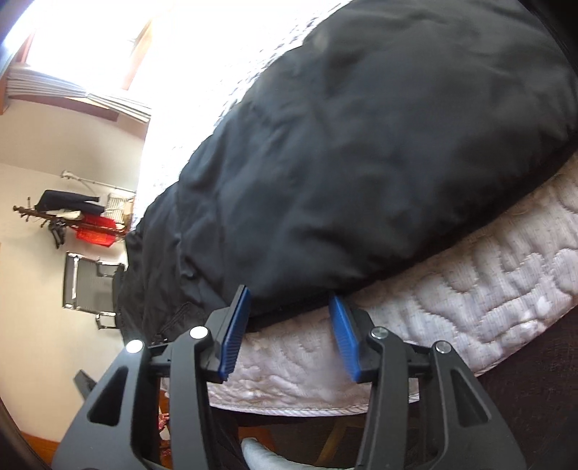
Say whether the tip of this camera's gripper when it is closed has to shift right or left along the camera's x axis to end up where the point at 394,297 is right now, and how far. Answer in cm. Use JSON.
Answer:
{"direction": "right", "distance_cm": 5.2}

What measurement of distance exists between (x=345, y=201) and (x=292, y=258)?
1.58 inches

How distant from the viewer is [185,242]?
7.60 inches

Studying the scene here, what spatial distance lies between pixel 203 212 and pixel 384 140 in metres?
0.15

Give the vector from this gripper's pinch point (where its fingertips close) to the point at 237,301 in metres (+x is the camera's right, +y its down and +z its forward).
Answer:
(-0.027, -0.006, -0.026)

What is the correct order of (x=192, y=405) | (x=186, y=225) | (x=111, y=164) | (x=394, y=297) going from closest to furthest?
(x=192, y=405) → (x=394, y=297) → (x=186, y=225) → (x=111, y=164)

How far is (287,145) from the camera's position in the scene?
0.13 meters

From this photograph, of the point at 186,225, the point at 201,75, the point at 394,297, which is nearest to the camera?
the point at 394,297

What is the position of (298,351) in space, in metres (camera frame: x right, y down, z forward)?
(0.005, 0.073, 0.131)

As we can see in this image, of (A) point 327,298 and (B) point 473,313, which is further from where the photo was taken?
(A) point 327,298

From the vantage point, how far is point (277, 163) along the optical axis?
128 mm

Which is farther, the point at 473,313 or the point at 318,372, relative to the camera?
the point at 318,372

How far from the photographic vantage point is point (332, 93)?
111 millimetres

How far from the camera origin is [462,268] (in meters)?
0.08

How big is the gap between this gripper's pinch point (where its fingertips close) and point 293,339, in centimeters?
3.0

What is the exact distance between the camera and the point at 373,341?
0.07 meters

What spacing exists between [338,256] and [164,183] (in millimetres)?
386

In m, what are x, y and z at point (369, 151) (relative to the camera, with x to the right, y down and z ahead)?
(0.037, -0.040, 0.094)

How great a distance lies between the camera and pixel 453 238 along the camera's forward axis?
8.4 cm

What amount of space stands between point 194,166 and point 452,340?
9.98 inches

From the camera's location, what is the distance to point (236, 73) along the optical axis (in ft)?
0.79

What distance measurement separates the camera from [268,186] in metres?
0.13

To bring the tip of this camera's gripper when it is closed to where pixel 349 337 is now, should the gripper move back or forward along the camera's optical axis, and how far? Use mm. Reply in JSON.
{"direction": "back", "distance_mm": 52}

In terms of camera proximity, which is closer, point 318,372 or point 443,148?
point 443,148

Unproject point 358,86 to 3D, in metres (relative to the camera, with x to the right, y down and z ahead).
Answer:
(0.039, -0.086, 0.101)

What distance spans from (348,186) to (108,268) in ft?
7.04
